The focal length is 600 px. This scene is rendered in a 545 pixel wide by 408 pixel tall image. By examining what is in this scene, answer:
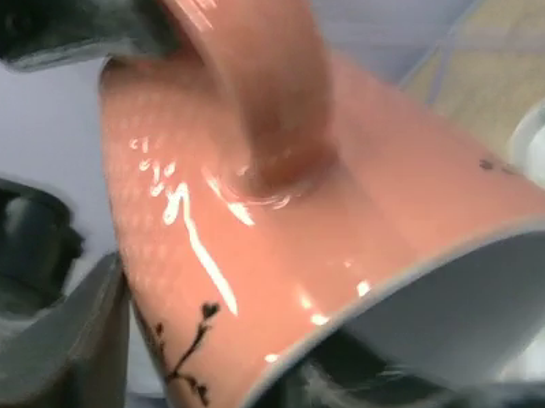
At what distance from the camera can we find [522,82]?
68.5 centimetres

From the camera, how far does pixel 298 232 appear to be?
9.3cm

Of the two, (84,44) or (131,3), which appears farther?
(84,44)

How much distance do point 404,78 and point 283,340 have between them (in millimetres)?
804

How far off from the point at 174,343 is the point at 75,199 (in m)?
0.794

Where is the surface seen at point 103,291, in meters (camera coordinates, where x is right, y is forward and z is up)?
(-0.032, 0.108, -0.016)

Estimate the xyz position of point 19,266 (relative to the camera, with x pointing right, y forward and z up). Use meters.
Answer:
(-0.189, 0.424, -0.047)

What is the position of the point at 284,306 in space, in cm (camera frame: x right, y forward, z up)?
(0.1, 8.7, -1.5)

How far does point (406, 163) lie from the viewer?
100 millimetres

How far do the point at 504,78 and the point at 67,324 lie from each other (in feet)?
2.287

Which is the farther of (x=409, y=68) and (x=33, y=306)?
(x=409, y=68)

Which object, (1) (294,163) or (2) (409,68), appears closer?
(1) (294,163)

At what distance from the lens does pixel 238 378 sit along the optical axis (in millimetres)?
86

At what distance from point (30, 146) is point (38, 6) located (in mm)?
705

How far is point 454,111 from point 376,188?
68.0 centimetres

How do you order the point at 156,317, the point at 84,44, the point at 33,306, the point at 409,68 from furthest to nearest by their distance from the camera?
1. the point at 409,68
2. the point at 33,306
3. the point at 84,44
4. the point at 156,317

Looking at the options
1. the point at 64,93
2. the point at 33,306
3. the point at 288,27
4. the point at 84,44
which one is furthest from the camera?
the point at 64,93

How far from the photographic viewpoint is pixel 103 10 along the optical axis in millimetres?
105

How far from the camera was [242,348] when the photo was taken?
87mm

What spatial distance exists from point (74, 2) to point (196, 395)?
80 mm

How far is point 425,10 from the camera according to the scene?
83.9 cm

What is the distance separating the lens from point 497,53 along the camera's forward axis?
73.4 centimetres

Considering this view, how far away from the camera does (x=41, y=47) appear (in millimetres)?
140
